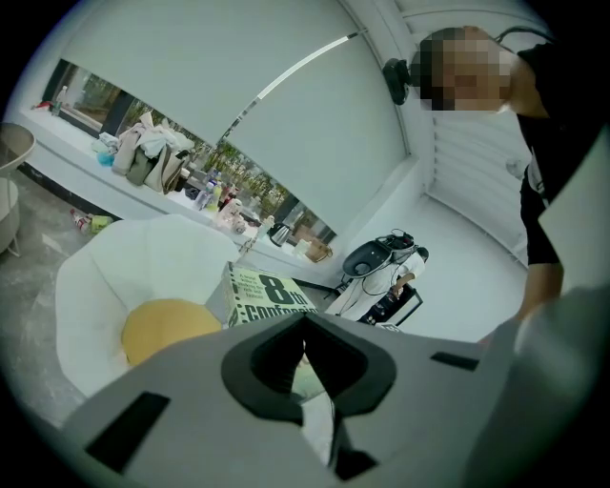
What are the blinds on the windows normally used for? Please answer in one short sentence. They are normally used to block or reduce incoming sunlight and to provide privacy.
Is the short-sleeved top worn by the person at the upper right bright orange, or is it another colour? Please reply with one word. Black.
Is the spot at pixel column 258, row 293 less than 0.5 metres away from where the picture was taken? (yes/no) Yes.
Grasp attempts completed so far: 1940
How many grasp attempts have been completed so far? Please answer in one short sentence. A total of 1940 grasp attempts have been completed so far.
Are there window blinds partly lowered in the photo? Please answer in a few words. Yes, there are.
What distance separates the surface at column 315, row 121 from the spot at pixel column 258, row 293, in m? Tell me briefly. Roughly 1.33 metres.
